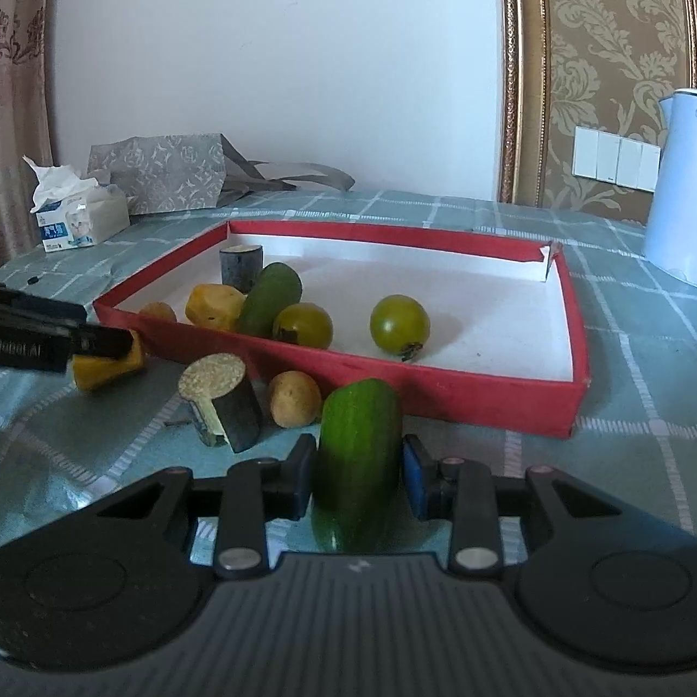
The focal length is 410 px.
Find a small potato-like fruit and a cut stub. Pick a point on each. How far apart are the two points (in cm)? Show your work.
Small potato-like fruit: pixel (295, 399), depth ≈ 18.3 cm
Cut stub: pixel (221, 399), depth ≈ 16.4 cm
Difference across the image ≈ 2.9 cm
Depth difference = 18.3 − 16.4 = 1.9 cm
Distance = √(difference across the image² + depth difference²) = √(2.9² + 1.9²) = 3.5 cm
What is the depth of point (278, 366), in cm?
20.2
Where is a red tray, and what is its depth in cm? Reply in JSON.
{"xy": [441, 388], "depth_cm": 17.8}
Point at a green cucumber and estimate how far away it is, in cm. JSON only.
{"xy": [357, 462], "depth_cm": 12.1}
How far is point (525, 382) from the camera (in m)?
0.164
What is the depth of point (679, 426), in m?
0.174
